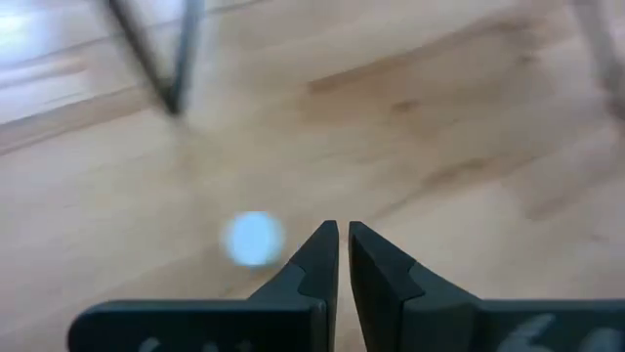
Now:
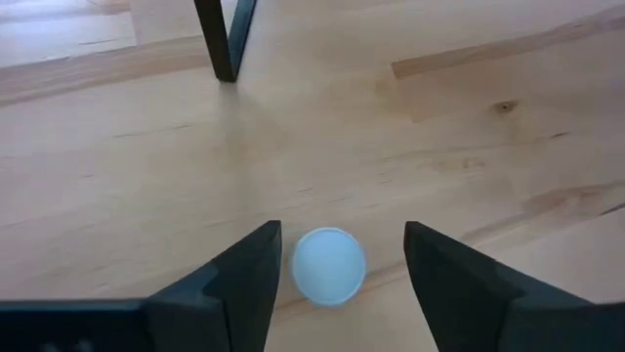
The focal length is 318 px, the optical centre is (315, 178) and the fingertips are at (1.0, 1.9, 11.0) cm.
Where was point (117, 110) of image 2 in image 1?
[85, 150]
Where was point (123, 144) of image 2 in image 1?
[94, 176]
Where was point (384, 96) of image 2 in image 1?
[304, 112]
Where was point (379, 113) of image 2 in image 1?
[300, 125]
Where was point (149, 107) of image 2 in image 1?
[111, 145]
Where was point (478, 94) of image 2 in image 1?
[379, 99]
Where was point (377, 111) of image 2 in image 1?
[299, 124]
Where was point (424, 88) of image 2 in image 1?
[335, 100]
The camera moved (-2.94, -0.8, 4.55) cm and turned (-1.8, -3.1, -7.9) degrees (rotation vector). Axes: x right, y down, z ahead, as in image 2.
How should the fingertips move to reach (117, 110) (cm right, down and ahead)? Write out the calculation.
In image 1: (85, 150)
Lens distortion: small
Corrected for the turn = (85, 150) rotated by (1.8, 3.1, 7.9) degrees = (116, 112)
Disparity in y = 112 - 110 = 2 px, too small to triangulate
Depth ≈ 16.6 cm
Right of the camera ≈ -10.5 cm
Down from the camera ≈ -3.6 cm
From the fingertips = (right, down, depth) - fingertips = (-10.5, -3.6, 16.6) - (1.0, 1.9, 11.0) = (-11.5, -5.5, 5.6) cm
Would the fingertips close on that exact spot? no
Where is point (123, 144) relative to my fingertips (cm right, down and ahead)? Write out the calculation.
In image 1: (94, 176)
Lens distortion: small
Corrected for the turn = (94, 176) rotated by (1.8, 3.1, 7.9) degrees = (121, 138)
Disparity in y = 138 - 144 = -6 px, too small to triangulate
Depth ≈ 16.1 cm
Right of the camera = (x - centre x) · depth / focal length = (123 - 315) · 16.1 / 318 = -9.7 cm
Down from the camera = (y - centre y) · depth / focal length = (144 - 178) · 16.1 / 318 = -1.7 cm
From the fingertips = (right, down, depth) - fingertips = (-9.7, -1.7, 16.1) - (1.0, 1.9, 11.0) = (-10.7, -3.6, 5.1) cm
Would the fingertips close on that exact spot? no
